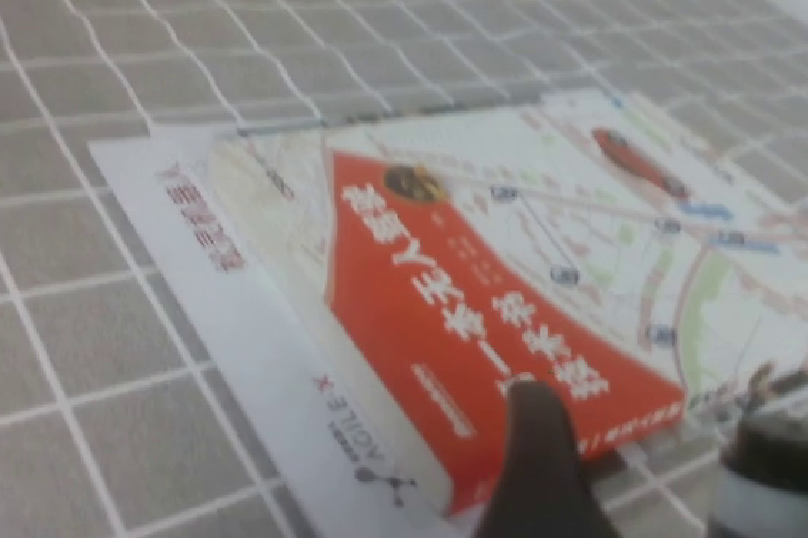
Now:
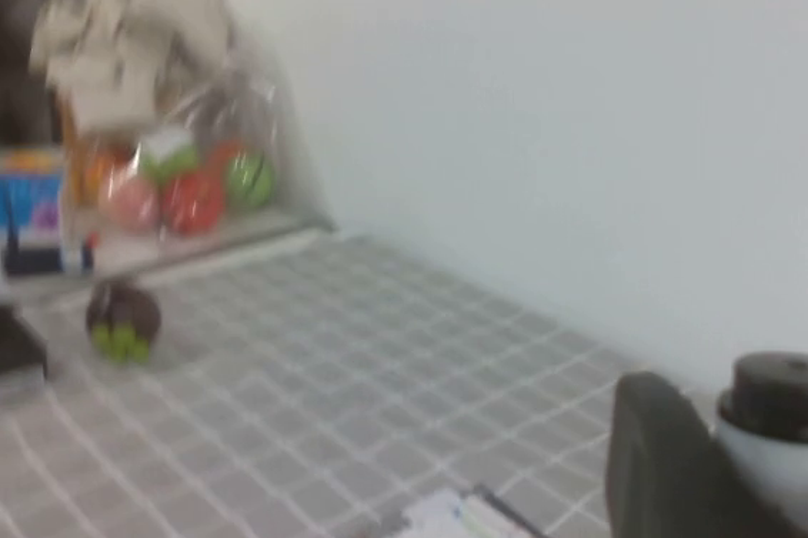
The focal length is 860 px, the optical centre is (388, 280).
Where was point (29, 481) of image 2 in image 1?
out of view
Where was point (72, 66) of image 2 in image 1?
out of view
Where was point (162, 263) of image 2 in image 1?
out of view
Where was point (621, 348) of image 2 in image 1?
out of view
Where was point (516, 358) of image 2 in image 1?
[683, 0]
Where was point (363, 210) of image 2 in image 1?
out of view
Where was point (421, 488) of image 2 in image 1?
[563, 83]
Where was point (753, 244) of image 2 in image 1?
out of view
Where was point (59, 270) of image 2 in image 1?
out of view
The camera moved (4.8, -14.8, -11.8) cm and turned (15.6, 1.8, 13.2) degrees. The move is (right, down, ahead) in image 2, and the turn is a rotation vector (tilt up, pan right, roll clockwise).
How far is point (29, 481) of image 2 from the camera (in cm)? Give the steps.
Same point in image 1: out of view, so can't triangulate
Depth ~ 62.2 cm
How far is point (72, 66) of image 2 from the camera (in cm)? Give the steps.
Same point in image 1: out of view, so can't triangulate
Depth ~ 112.0 cm
